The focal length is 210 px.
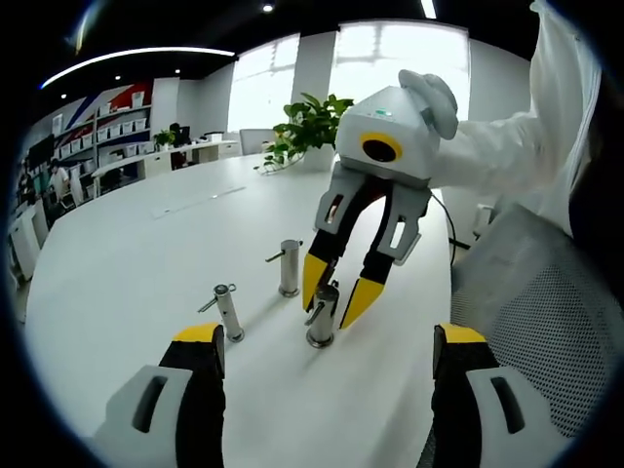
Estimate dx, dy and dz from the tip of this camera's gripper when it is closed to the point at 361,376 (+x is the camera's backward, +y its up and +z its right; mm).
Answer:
(-36, -64, 28)

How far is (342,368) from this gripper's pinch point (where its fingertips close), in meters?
0.073

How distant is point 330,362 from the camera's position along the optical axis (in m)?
0.163

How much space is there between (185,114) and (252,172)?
5251mm

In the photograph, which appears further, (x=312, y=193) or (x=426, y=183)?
(x=312, y=193)

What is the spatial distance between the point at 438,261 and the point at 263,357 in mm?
323

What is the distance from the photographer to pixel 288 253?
0.204 meters

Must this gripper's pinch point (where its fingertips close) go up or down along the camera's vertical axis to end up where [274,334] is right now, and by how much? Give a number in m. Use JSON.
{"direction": "down", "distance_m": 0.036}

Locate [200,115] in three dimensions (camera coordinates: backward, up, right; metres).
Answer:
(-3.846, 3.122, -3.185)

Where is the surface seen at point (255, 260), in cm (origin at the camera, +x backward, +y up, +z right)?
(-28.2, -3.2, -9.9)

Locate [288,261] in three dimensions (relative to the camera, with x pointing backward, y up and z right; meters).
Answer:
(-0.209, -0.024, -0.039)

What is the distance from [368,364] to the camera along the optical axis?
0.537 ft

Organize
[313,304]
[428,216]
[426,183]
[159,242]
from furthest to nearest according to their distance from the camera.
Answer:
1. [428,216]
2. [159,242]
3. [313,304]
4. [426,183]

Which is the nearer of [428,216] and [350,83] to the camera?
[428,216]

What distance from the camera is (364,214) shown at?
0.491m

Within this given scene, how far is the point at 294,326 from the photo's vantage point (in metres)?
0.195

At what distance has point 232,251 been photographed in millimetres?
294

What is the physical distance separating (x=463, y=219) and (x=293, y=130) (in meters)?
2.185

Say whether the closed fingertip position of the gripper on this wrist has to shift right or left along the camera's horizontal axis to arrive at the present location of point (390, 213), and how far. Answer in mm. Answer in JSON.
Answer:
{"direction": "right", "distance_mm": 47}

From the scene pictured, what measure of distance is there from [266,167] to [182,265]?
2.382ft

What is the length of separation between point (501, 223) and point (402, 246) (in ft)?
0.775

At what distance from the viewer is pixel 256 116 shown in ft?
10.192

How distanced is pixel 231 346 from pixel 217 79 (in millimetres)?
5372

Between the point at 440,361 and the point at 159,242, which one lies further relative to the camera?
the point at 159,242

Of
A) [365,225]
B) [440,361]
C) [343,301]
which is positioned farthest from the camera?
[365,225]

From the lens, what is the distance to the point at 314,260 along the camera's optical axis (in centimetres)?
16.8

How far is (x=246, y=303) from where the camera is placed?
0.692 feet
